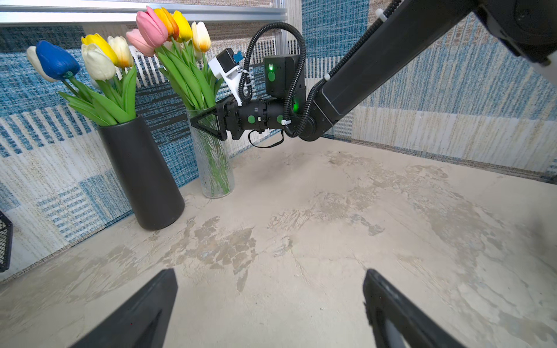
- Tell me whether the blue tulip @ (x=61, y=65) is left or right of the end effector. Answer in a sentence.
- Horizontally, the blue tulip @ (x=61, y=65) is offset from the gripper to the left.
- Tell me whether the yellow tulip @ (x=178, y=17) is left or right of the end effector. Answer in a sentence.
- Horizontally, the yellow tulip @ (x=178, y=17) is offset from the gripper to the left.
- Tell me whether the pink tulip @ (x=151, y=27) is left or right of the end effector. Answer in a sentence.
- Horizontally, the pink tulip @ (x=151, y=27) is offset from the gripper to the left.
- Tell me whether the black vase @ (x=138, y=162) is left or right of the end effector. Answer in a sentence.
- Horizontally, the black vase @ (x=138, y=162) is offset from the gripper to the left.
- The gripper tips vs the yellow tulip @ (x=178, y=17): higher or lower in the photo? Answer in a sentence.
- In the photo, the gripper tips appear lower than the yellow tulip @ (x=178, y=17).
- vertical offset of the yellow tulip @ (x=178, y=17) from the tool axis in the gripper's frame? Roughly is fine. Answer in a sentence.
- In the tool frame, the vertical correction needed to align with the yellow tulip @ (x=178, y=17) is 15 cm up.
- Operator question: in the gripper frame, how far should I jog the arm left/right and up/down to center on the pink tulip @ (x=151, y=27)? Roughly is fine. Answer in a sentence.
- To center the pink tulip @ (x=151, y=27) on the tool axis, the gripper moves 17 cm left and 14 cm up.
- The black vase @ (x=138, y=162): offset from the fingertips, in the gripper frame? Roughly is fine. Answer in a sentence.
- The hand-frame displacement from the fingertips to the black vase @ (x=138, y=162) is 23 cm left, 6 cm down and 26 cm forward.
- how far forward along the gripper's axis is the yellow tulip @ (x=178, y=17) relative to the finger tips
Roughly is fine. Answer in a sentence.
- The forward distance from the fingertips along the gripper's axis to the yellow tulip @ (x=178, y=17) is 34 cm.
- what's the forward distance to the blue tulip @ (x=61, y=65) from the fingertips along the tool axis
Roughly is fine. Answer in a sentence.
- The remaining forward travel before the fingers are even with the blue tulip @ (x=61, y=65) is 23 cm.
